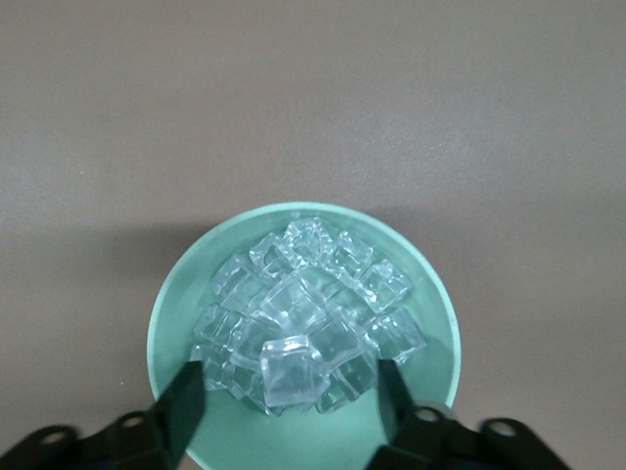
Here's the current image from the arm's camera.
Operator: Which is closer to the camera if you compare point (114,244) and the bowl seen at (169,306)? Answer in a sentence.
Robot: Checking point (114,244) against the bowl seen at (169,306), the one with less depth is the bowl seen at (169,306).
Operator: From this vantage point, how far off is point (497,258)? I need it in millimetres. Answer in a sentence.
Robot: The depth at point (497,258) is 209 millimeters.
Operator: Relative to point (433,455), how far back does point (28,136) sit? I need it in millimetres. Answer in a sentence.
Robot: The offset in depth of point (28,136) relative to point (433,455) is 118 millimeters.
